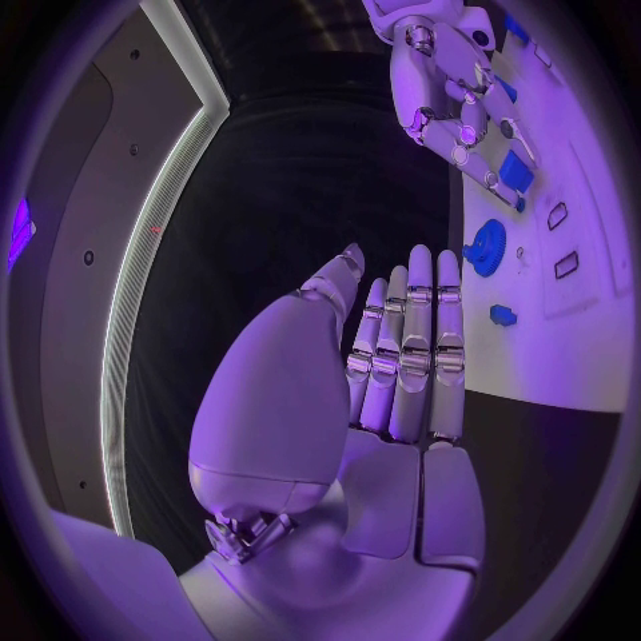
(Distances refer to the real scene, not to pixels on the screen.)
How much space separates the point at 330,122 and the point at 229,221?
660mm

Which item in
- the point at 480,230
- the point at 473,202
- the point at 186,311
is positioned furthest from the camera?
the point at 186,311

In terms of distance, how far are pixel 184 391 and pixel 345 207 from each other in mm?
963

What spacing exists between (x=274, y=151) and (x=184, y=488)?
4.722 ft

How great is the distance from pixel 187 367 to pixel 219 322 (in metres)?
0.263

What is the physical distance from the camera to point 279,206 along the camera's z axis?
2.320 ft

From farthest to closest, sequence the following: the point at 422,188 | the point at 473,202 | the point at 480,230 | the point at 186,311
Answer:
the point at 186,311
the point at 422,188
the point at 473,202
the point at 480,230

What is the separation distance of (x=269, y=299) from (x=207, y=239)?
48.6cm

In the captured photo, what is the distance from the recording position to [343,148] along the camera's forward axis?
685 mm

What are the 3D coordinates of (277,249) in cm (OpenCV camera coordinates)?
(-18.1, -22.6, 68.0)

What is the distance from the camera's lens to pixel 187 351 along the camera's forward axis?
2.334ft

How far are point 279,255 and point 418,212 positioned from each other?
547 mm

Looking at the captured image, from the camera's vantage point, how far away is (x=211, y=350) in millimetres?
684

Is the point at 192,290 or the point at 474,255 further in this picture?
the point at 192,290

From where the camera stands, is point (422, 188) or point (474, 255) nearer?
point (474, 255)

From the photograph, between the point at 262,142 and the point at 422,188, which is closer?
the point at 422,188

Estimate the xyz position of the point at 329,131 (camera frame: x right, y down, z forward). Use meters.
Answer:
(0.029, -0.756, 0.718)

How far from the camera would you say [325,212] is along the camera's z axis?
65.9cm

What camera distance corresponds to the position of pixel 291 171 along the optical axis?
72.4cm

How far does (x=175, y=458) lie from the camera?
616 millimetres

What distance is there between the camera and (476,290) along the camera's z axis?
0.650ft

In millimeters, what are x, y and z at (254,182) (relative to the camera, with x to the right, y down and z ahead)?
(-341, -551, 765)

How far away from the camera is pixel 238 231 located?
737 mm
